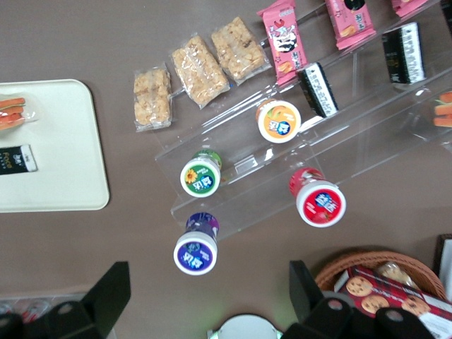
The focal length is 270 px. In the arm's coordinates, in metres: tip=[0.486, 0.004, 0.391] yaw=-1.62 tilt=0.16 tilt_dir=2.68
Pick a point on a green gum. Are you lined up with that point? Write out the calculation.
Green gum: pixel (200, 174)
Where the gripper would land: (237, 142)
Offset right in the picture ≈ -0.046 m
Offset up in the picture ≈ -0.013 m
Picture right, in the arm's axes = (cos(yaw), sin(yaw)) = (cos(-1.62), sin(-1.62)) = (-0.049, -0.999)
Picture up, in the arm's axes = (-sin(yaw), cos(yaw)) = (0.999, -0.049)
Move = offset right × picture right + offset up × picture up = -0.046 × (-0.049, -0.999) + (-0.013) × (0.999, -0.049) = (-0.011, 0.047) m
New position = tip + move = (0.486, 0.004) + (-0.011, 0.047) = (0.475, 0.051) m
Distance to move = √((-0.011)² + 0.047²) = 0.048 m
Lined up (within 0.02 m)? 0.048 ≥ 0.02, so no
